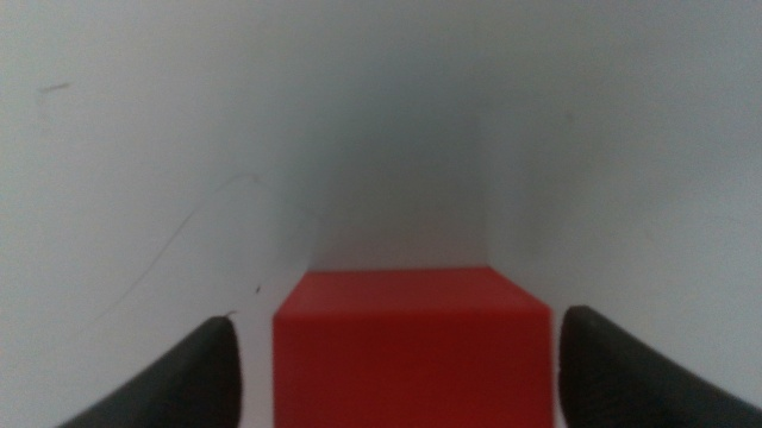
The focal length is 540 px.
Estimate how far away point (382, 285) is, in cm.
13.7
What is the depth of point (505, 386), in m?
0.11
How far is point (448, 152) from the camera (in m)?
0.16
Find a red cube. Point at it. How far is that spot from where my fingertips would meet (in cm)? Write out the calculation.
Where the fingertips would meet: pixel (398, 354), depth ~ 11.9 cm
Red cube: pixel (411, 348), depth ~ 11.0 cm
Forward = object depth - fingertip depth = 11.0 - 11.9 = -0.9 cm
Right of the fingertips ~ 0.2 cm
Down from the fingertips ~ -0.4 cm
Distance = sqrt(forward**2 + right**2 + down**2) = sqrt((-0.9)**2 + 0.2**2 + (-0.4)**2) = 1.0 cm
